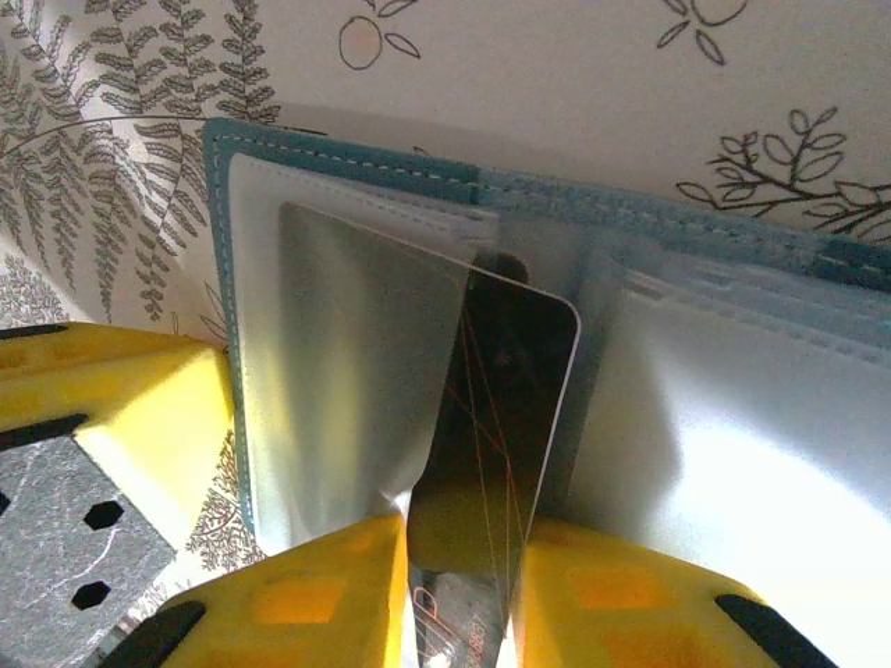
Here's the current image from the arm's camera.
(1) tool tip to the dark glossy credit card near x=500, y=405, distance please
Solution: 2.9 cm
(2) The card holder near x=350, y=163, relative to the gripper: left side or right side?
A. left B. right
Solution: A. left
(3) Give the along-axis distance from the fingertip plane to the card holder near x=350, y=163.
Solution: 2.3 cm
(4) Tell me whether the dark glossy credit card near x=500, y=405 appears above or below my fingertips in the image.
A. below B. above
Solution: B. above
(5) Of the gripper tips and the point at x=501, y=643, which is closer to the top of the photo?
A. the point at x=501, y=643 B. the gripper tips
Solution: B. the gripper tips
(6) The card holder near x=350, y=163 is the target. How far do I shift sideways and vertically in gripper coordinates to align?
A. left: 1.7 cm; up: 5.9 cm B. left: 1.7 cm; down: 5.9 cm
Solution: A. left: 1.7 cm; up: 5.9 cm
